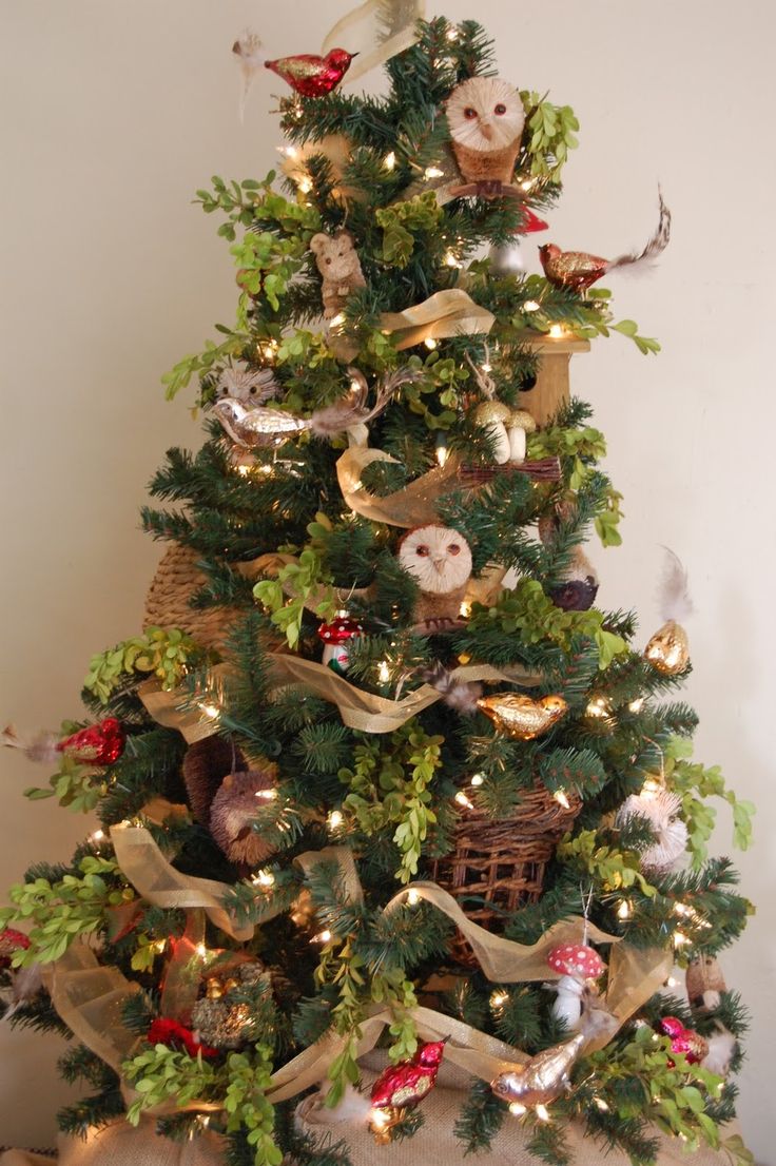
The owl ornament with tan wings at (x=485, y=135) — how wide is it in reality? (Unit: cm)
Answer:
8.6 cm
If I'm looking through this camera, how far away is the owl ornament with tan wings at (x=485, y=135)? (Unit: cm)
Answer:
182.5 cm
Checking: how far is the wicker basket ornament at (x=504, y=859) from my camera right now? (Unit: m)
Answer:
1.825 m
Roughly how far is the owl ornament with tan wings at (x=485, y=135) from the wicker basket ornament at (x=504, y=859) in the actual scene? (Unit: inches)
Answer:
34.3 in
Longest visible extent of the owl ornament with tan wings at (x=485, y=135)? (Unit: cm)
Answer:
14.5 cm
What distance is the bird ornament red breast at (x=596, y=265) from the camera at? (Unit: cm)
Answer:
187.0 cm
